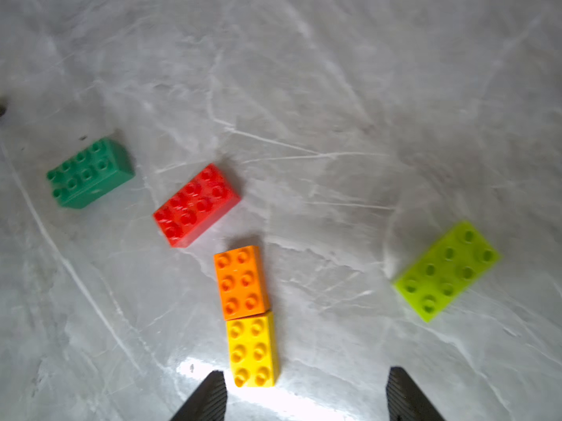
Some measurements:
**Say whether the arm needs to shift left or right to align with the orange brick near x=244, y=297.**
left

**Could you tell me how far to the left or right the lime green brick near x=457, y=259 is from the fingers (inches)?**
right: 4.1

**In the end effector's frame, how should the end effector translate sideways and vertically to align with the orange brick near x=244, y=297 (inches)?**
left: 1.7 / down: 1.6

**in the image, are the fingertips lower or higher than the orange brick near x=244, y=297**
lower

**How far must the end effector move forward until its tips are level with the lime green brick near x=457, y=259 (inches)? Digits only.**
3.6

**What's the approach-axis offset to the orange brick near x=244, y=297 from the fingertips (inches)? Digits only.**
3.8

